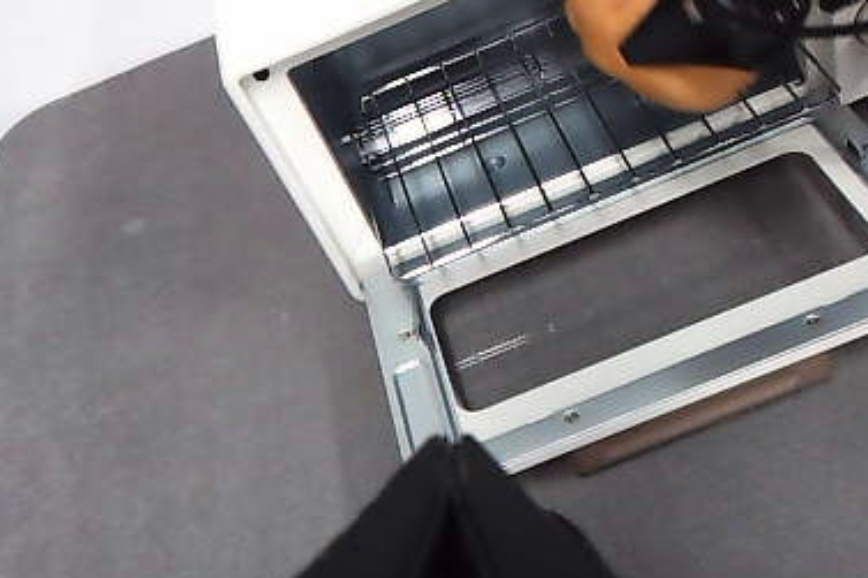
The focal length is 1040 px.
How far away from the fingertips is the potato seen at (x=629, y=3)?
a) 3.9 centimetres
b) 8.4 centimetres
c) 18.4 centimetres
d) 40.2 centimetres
d) 40.2 centimetres

